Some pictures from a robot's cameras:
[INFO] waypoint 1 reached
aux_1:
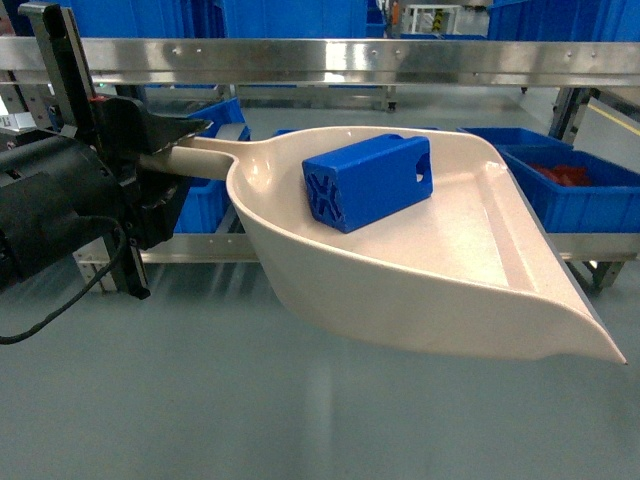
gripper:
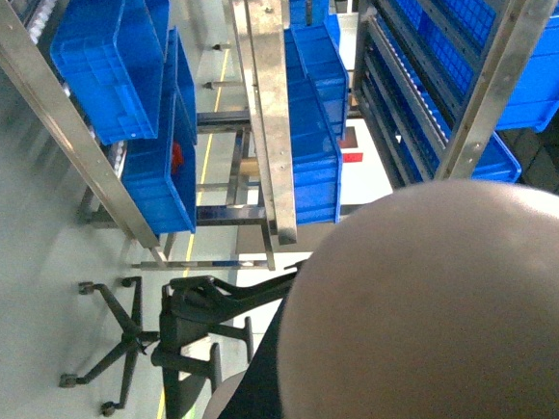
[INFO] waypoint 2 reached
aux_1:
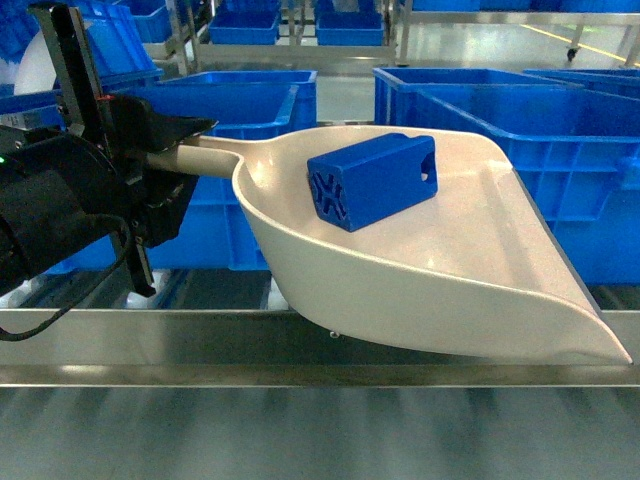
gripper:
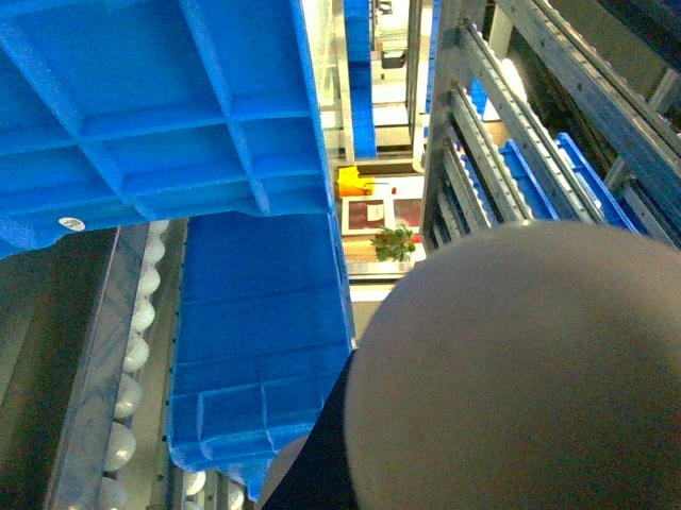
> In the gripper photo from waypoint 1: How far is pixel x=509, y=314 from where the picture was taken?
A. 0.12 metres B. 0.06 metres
B
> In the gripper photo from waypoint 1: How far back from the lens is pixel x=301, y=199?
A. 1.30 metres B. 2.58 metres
A
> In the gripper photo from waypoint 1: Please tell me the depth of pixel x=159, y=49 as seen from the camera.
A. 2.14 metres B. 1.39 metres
B
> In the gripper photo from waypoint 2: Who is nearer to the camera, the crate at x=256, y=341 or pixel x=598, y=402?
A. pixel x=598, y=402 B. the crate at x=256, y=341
A
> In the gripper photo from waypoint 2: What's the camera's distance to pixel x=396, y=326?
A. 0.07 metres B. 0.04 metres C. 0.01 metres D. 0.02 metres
A
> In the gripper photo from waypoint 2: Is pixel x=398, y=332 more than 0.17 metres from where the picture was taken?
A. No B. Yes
A
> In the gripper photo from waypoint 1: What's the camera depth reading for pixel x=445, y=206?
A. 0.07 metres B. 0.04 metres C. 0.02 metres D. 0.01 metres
A
